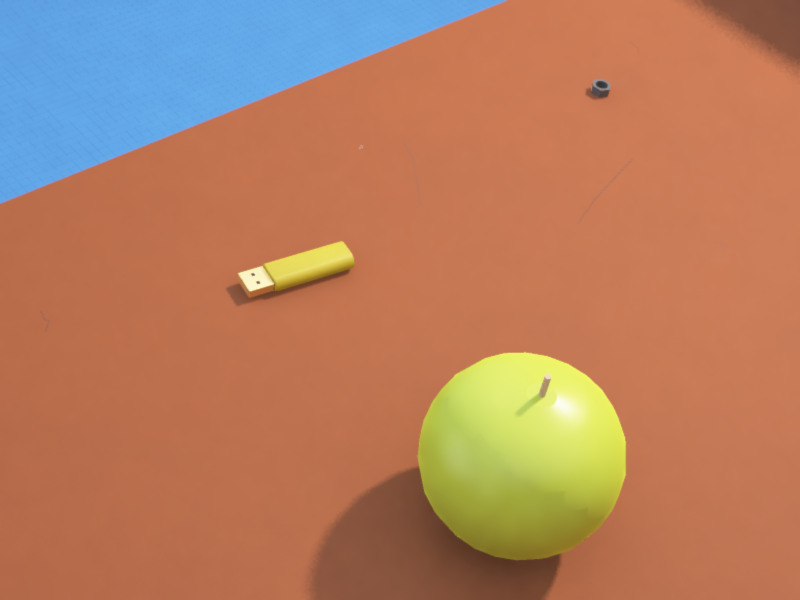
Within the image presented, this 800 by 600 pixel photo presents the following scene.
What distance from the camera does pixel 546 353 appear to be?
553 mm

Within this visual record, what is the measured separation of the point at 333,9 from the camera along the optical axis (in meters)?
2.060

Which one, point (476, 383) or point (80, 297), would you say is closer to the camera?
point (476, 383)

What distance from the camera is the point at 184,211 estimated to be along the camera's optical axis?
58.4 cm

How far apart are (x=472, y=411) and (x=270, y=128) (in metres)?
0.248

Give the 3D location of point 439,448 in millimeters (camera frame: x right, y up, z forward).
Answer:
(14, -53, 445)

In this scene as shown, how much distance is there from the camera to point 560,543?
0.444 meters

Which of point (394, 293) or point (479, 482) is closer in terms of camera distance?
point (479, 482)

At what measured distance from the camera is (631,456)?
51.9 centimetres

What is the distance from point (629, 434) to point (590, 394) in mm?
85

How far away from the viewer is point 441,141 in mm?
645

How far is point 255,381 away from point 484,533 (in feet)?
0.419

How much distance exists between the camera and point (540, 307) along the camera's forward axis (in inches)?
22.52

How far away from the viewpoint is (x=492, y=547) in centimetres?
44.8

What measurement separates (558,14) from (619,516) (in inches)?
13.92

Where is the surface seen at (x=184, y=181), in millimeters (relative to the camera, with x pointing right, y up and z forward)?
(-102, 56, 598)

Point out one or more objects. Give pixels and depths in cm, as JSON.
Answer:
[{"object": "USB stick", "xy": [296, 269], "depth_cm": 55.5}]

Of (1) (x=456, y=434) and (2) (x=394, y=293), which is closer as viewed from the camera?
(1) (x=456, y=434)
